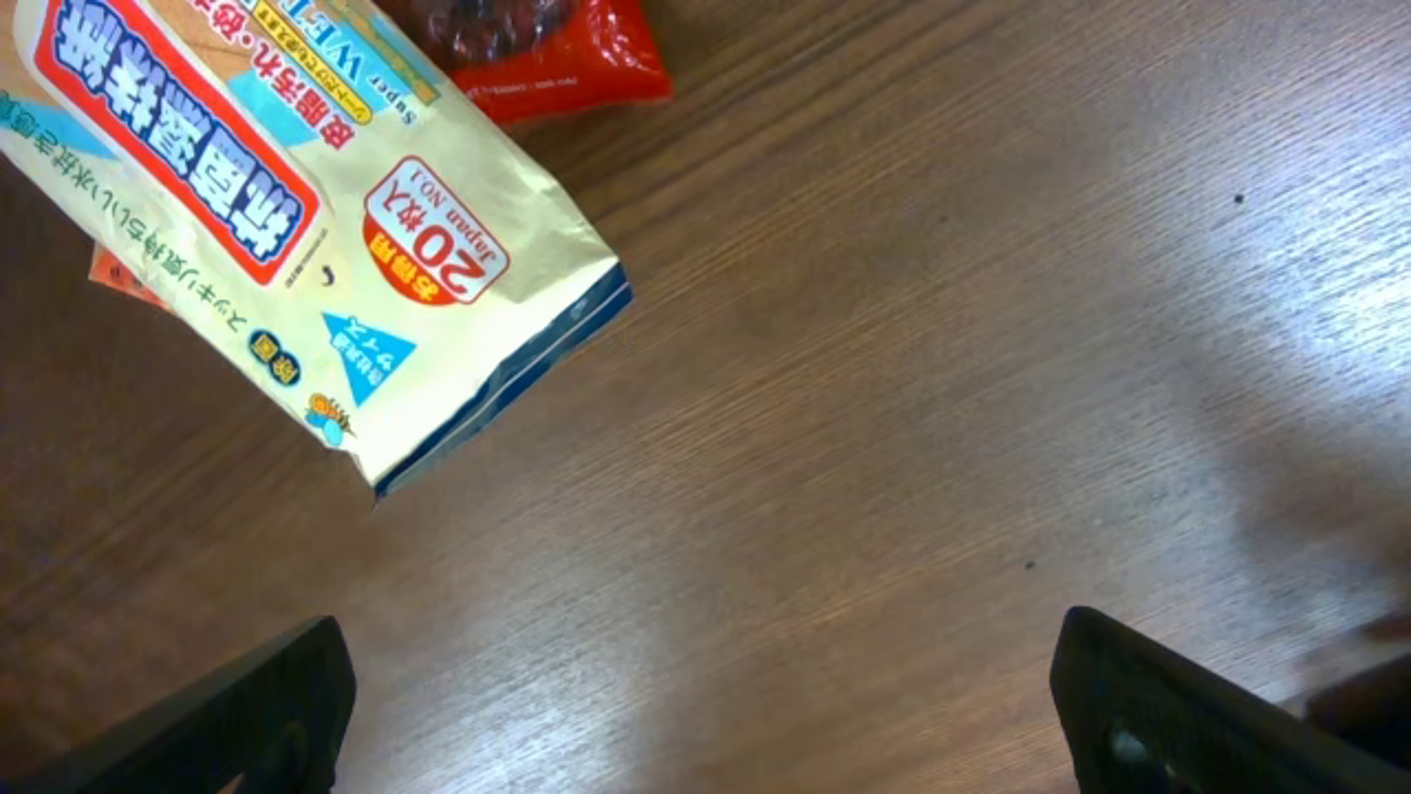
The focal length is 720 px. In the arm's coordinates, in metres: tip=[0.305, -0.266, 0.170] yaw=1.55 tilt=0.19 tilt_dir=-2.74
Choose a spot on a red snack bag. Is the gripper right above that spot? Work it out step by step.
Red snack bag: at (541, 56)
Spot straight below the gripper: (743, 354)
Offset right in the image: about -0.060 m
Offset up in the image: about 0.096 m
Image right, in the arm's axes = (cos(yaw), sin(yaw)) = (cos(1.55), sin(1.55)) = (0.021, 1.000)
Image up, in the arm's axes = (-sin(yaw), cos(yaw)) = (-1.000, 0.021)
Move = offset right * image right + offset up * image up = -0.060 * (0.021, 1.000) + 0.096 * (-1.000, 0.021) = (-0.097, -0.058) m
New position = tip + move = (0.305, -0.266) + (-0.097, -0.058) = (0.208, -0.324) m
Length of the move = sqrt((-0.097)^2 + (-0.058)^2) = 0.113 m
Lined up (within 0.02 m)? 0.113 >= 0.02, so no
